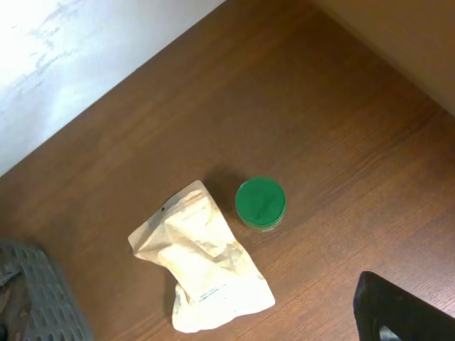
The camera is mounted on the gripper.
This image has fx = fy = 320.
Which side edge of the image does the white pouch manage to be nearer to than the green-lidded jar, left or right?
Left

If you widened the canvas to add room next to the green-lidded jar on the side away from the white pouch, which edge would you extend, left or right?
Right

